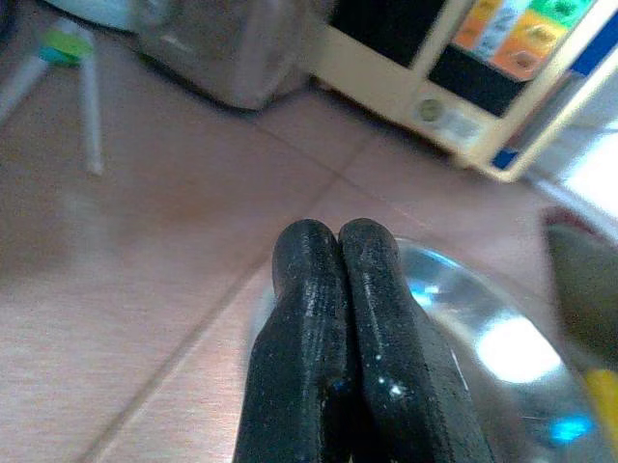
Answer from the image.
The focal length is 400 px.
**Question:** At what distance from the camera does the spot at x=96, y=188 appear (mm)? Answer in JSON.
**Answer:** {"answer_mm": 192}

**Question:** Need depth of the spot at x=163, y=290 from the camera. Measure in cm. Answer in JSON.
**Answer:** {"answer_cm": 17.0}

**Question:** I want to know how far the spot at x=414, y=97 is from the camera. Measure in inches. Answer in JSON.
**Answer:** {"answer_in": 12.7}

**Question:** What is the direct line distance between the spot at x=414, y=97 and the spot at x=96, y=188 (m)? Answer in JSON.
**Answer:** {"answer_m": 0.250}

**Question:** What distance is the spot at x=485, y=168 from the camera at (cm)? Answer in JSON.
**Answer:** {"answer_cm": 33.9}

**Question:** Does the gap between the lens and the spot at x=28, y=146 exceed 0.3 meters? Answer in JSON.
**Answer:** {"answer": false}

